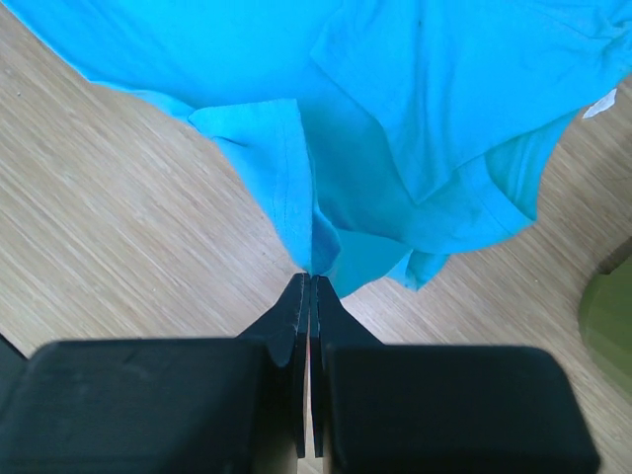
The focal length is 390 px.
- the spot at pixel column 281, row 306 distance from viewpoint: 0.106 metres.
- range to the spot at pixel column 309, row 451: 0.099 metres.
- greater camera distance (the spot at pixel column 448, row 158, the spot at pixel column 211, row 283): The spot at pixel column 211, row 283.
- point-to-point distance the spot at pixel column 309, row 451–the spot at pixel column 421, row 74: 0.272 metres.
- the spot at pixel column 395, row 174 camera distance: 0.306 metres.
